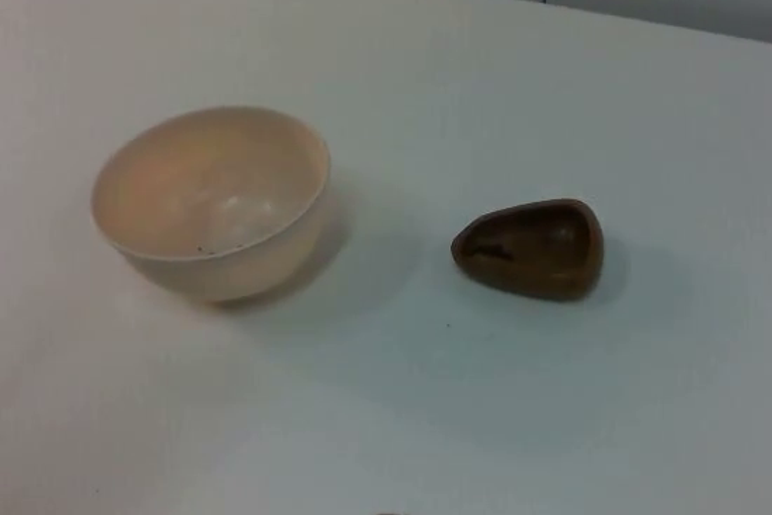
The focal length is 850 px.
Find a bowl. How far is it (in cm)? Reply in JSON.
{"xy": [207, 202], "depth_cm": 59.0}
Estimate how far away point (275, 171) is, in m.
0.583
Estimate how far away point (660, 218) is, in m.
0.569
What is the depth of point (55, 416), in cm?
50.0
